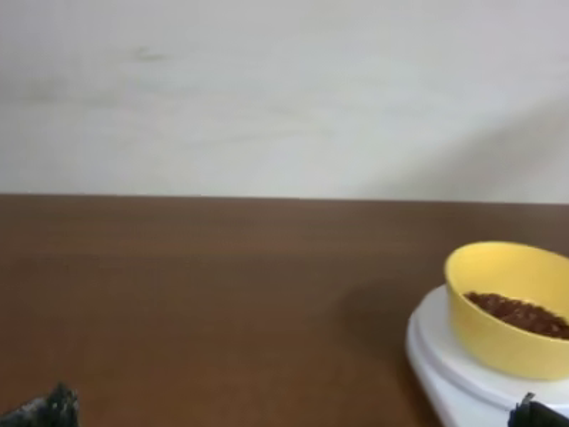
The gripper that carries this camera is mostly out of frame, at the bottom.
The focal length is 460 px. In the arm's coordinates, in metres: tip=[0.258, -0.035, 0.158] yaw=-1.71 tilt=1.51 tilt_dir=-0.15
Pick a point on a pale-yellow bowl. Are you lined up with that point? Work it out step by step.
Pale-yellow bowl: at (522, 272)
Spot straight below the gripper: below the image
Error right in the image ≈ 0.189 m
Error up in the image ≈ 0.253 m
Image right, in the arm's axes = (cos(yaw), sin(yaw)) = (cos(-1.71), sin(-1.71)) = (-0.139, -0.990)
Image up, in the arm's axes = (-sin(yaw), cos(yaw)) = (0.990, -0.139)
Move = error right × image right + error up × image up = 0.189 × (-0.139, -0.990) + 0.253 × (0.990, -0.139) = (0.224, -0.222) m
New position = tip + move = (0.258, -0.035) + (0.224, -0.222) = (0.482, -0.257) m
Length of the move = √(0.224² + (-0.222)²) = 0.315 m
Lined up (within 0.02 m)? 0.315 ≥ 0.02, so no
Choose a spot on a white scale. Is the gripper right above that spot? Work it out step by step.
White scale: at (475, 393)
Spot straight below the gripper: below the image
Error right in the image ≈ 0.129 m
Error up in the image ≈ 0.158 m
Image right, in the arm's axes = (cos(yaw), sin(yaw)) = (cos(-1.71), sin(-1.71)) = (-0.139, -0.990)
Image up, in the arm's axes = (-sin(yaw), cos(yaw)) = (0.990, -0.139)
Move = error right × image right + error up × image up = 0.129 × (-0.139, -0.990) + 0.158 × (0.990, -0.139) = (0.138, -0.150) m
New position = tip + move = (0.258, -0.035) + (0.138, -0.150) = (0.396, -0.185) m
Length of the move = √(0.138² + (-0.150)²) = 0.204 m
Lined up (within 0.02 m)? 0.204 ≥ 0.02, so no
